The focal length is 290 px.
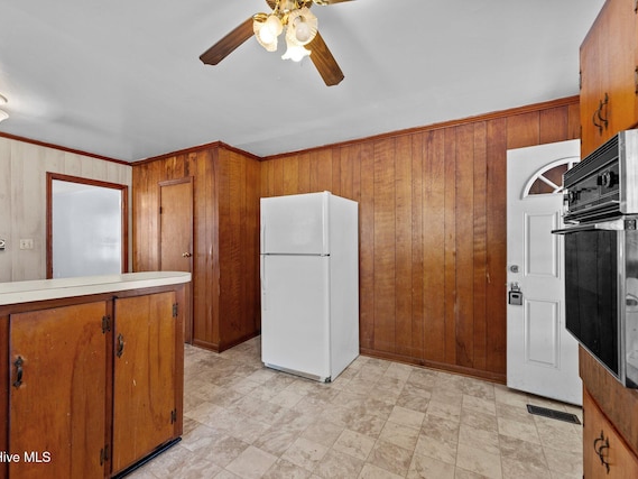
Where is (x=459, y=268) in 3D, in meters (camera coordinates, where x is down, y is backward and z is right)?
(0.29, -2.93, 1.37)

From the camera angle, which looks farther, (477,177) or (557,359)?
(477,177)

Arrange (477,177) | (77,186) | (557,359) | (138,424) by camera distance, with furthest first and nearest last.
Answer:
(77,186) > (477,177) > (557,359) > (138,424)

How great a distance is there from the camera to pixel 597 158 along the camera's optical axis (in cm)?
104

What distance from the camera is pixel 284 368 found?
288cm

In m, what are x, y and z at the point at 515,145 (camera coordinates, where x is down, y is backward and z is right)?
(-0.86, -2.75, 1.78)

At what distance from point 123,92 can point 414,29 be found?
2203 millimetres

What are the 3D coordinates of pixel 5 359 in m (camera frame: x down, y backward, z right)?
(0.48, -1.11, -1.25)

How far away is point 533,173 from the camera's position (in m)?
2.45

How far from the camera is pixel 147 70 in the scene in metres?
2.00

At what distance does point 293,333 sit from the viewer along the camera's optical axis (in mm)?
2816

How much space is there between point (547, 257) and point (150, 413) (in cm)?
302

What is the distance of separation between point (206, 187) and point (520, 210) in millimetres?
3244

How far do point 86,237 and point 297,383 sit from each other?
462 cm

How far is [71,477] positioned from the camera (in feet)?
4.30

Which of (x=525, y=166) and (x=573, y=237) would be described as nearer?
(x=573, y=237)

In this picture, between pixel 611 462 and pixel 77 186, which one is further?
pixel 77 186

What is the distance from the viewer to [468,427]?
6.81 feet

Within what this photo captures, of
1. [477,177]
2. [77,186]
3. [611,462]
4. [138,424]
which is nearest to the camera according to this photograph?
[611,462]

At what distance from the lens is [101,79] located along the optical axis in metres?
2.10

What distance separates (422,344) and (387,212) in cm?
143

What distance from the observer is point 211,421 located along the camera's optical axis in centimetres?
210

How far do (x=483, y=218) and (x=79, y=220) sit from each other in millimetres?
6088
